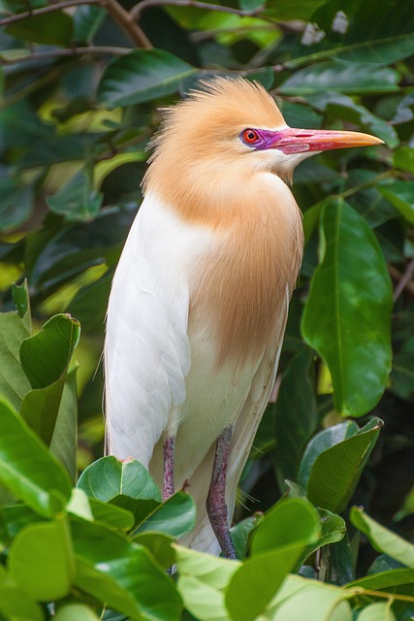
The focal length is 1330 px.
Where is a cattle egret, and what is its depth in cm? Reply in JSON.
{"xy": [206, 295], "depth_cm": 96.1}
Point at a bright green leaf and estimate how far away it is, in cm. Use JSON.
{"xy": [350, 310], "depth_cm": 96.4}
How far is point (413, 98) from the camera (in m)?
1.068
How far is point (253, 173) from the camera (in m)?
0.965
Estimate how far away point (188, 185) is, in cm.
95.3
